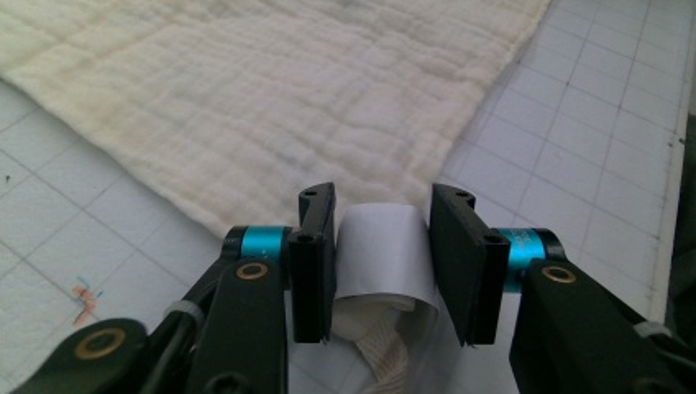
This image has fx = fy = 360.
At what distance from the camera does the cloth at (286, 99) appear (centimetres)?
14.2 centimetres
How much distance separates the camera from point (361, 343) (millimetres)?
99 millimetres
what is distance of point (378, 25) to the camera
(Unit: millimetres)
172 millimetres
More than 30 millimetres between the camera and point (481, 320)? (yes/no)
Yes
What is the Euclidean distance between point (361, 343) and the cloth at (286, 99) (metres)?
0.095 metres
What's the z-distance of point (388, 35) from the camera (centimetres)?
16.9 centimetres
